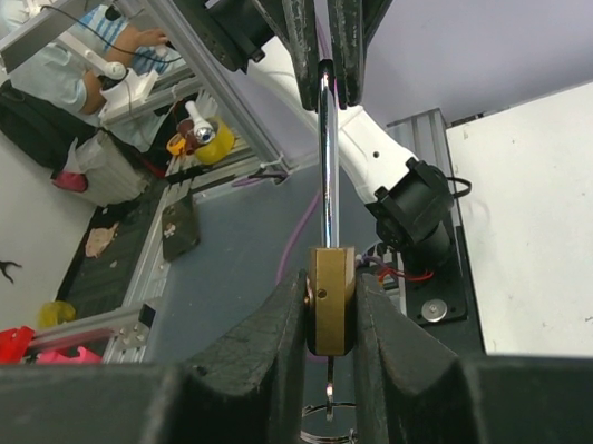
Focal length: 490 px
the surface at <141, 141>-the surface at <279, 141> closer to camera = surface at <279, 141>
the surface at <148, 224>-the surface at <208, 197> closer to camera = surface at <208, 197>
the surface at <54, 394>-the surface at <441, 191> closer to camera = surface at <54, 394>
the surface at <466, 69> camera range (millimetres) = 724
the surface at <141, 141> distance from the surface at <54, 394> (millimetres) = 1593
the surface at <208, 197> distance from the surface at <466, 69> (millimetres) = 522
